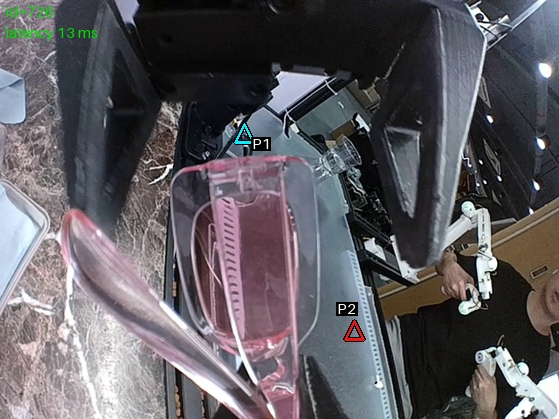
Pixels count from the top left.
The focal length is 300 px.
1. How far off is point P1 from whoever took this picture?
0.525 meters
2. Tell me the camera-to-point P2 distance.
0.539 meters
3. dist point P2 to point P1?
0.426 meters
